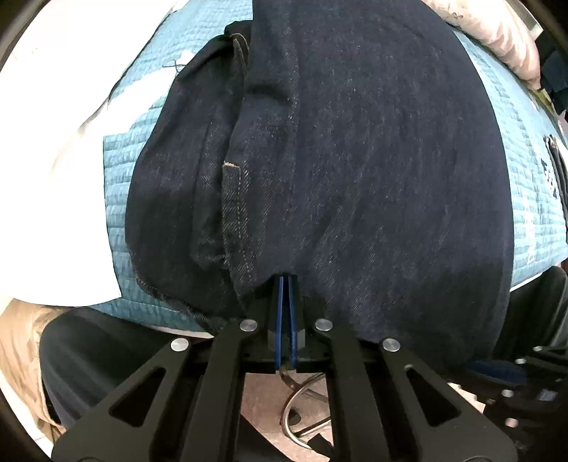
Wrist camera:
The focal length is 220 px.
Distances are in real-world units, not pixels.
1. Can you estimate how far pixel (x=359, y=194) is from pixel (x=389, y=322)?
about 9.6 centimeters
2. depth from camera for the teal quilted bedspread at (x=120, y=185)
about 15.3 centimeters
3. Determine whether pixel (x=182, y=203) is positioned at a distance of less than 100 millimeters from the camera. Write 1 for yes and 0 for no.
0
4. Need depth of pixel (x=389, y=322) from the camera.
about 13.7 centimeters
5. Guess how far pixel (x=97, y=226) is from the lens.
about 14.8 centimeters
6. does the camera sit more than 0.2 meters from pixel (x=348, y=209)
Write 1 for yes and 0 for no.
0
